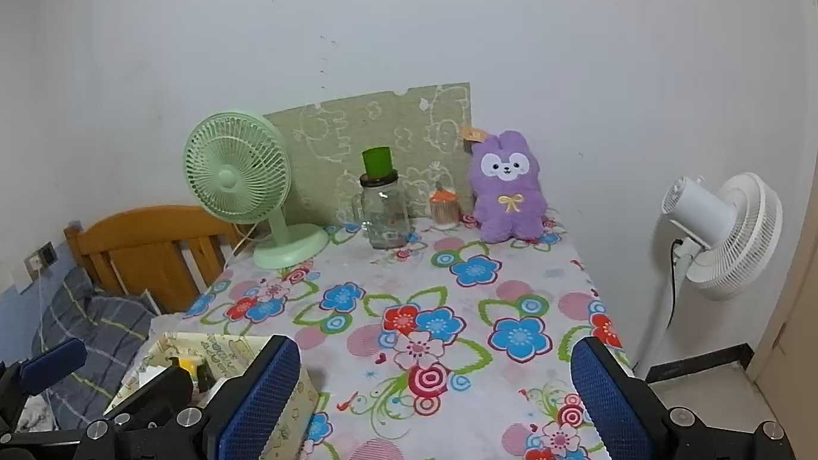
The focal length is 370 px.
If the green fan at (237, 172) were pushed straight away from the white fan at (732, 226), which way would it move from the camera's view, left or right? Left.
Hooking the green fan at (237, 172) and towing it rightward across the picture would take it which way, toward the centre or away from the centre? Toward the centre.
